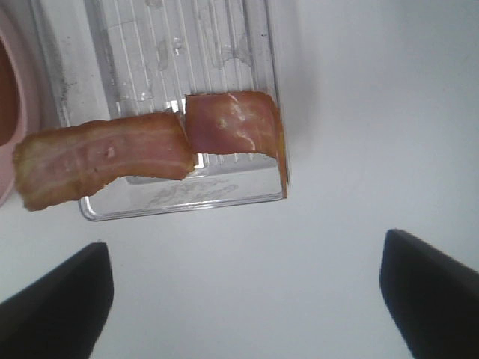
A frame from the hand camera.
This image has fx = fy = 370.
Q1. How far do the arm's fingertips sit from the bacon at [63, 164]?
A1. 14.5 cm

